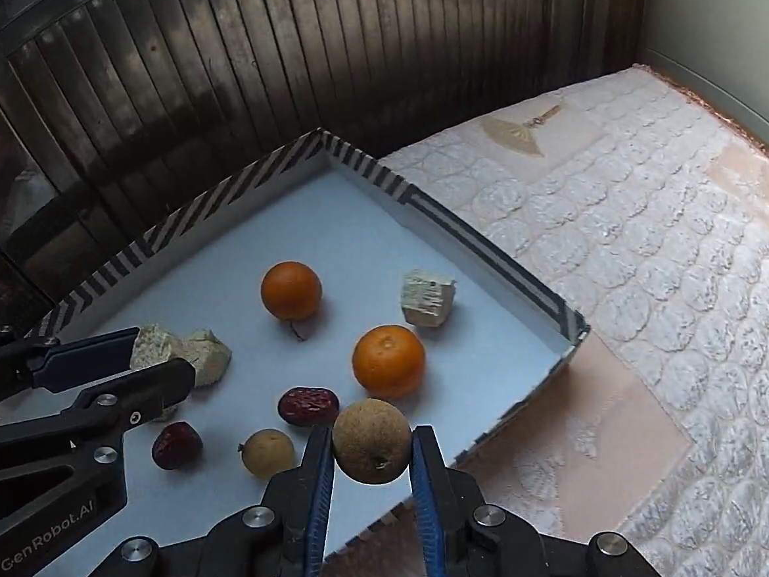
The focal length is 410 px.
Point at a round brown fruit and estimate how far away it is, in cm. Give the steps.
Pixel: (371, 441)
Endpoints: (372, 398), (372, 484)
Size in pixels = 484 - 398 = 86 px
True size: about 2.5 cm
Distance = focal length * true size / size in pixels = 410 * 2.5 / 86 = 11.9 cm
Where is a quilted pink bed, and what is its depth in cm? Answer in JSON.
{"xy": [689, 297], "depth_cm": 19.8}
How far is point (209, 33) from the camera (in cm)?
23.9
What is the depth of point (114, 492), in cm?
8.9
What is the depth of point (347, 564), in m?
0.161
